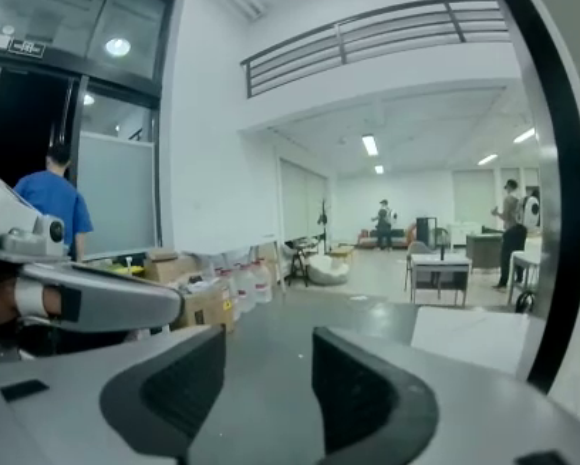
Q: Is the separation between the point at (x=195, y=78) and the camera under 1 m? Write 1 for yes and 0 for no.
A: 0
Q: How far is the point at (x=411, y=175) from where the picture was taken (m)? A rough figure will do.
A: ~5.7 m
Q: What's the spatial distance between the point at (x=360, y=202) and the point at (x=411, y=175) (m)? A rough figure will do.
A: ~1.7 m
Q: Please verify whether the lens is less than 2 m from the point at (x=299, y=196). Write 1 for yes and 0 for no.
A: 0
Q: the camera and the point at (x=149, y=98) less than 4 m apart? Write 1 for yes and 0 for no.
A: 1
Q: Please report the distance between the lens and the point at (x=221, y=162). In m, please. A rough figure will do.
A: ~2.6 m
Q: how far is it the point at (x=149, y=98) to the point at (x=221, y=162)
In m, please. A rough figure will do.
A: ~1.2 m
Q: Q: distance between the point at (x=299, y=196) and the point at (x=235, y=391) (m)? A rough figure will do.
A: ~4.3 m
